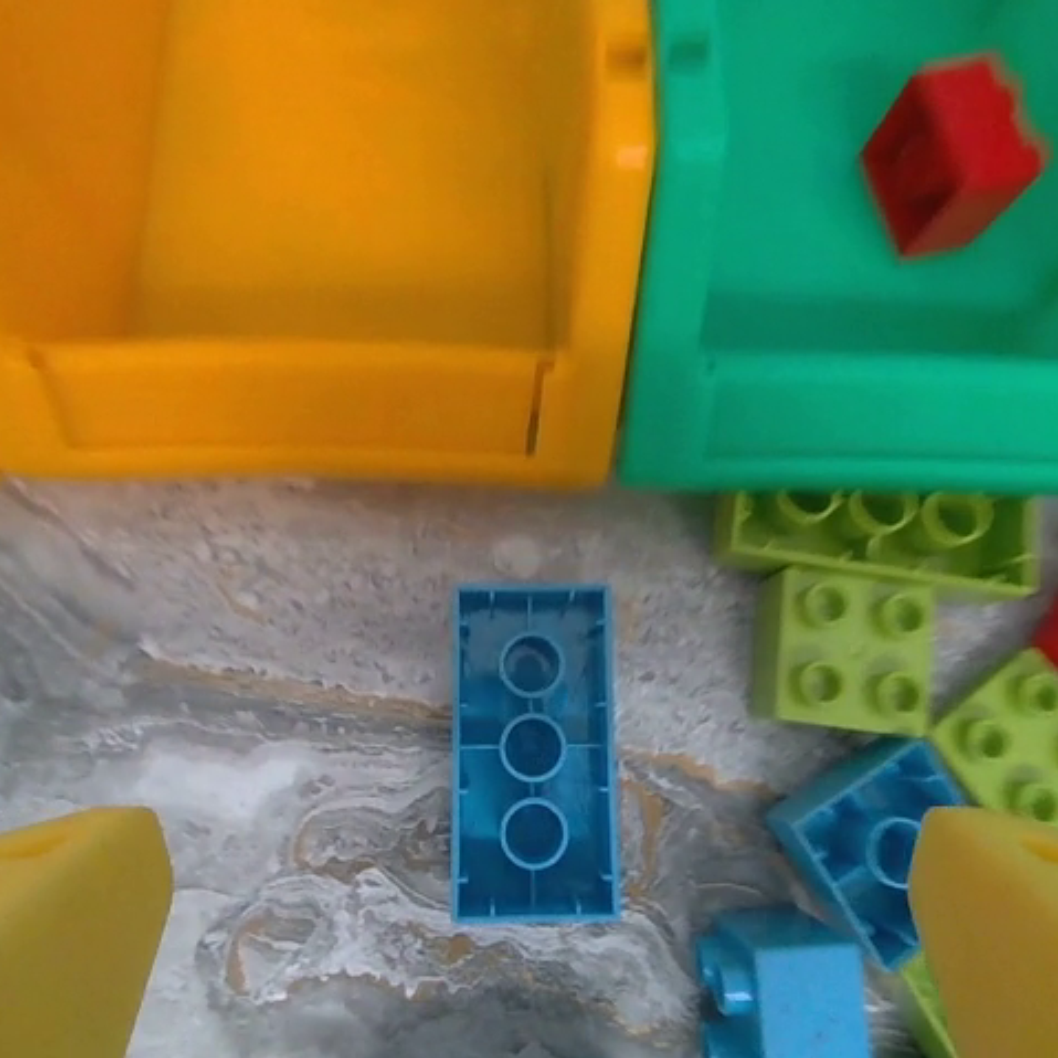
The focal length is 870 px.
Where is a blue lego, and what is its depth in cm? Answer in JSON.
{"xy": [783, 977], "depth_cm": 15.3}
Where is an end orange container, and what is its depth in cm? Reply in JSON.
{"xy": [325, 237], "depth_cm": 21.1}
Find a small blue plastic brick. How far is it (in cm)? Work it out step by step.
Pixel: (537, 767)
Edge pixels: (535, 588), (535, 919)
Span in the image = 919 - 588 = 331 px
Actual span ~ 6.3 cm
Distance from the camera = focal length * actual span / span in the image = 870 * 6.3 / 331 = 16.6 cm
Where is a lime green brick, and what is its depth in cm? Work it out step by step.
Pixel: (840, 639)
Edge pixels: (753, 639), (930, 662)
Span in the image = sqrt((930 - 753)**2 + (662 - 639)**2) = 178 px
Actual span ~ 3.6 cm
Distance from the camera = focal length * actual span / span in the image = 870 * 3.6 / 178 = 17.6 cm
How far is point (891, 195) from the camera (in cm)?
21.3
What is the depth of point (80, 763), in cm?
18.5
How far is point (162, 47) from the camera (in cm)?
21.6
